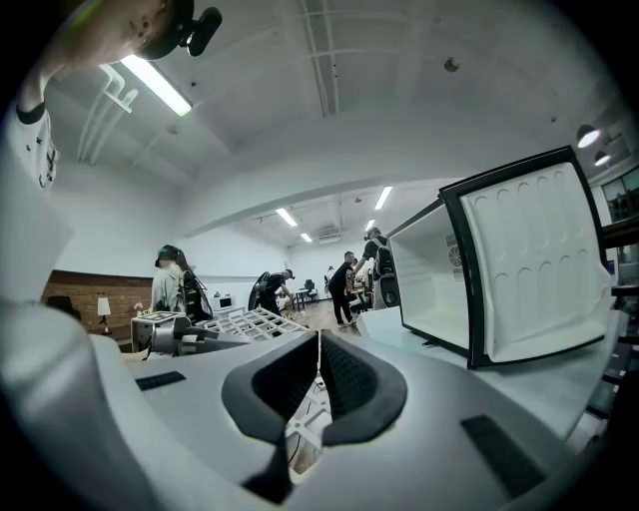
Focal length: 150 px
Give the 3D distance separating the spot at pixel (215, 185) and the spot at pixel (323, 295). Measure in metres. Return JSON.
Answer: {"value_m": 4.222}
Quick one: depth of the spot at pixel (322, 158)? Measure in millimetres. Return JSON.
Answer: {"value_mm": 1699}
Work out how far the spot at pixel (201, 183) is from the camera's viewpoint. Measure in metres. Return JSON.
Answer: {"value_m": 1.953}
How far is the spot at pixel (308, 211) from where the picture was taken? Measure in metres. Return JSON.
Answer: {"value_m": 4.052}
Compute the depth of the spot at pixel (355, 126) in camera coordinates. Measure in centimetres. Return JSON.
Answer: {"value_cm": 166.2}
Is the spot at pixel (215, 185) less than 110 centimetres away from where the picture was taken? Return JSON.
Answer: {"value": false}
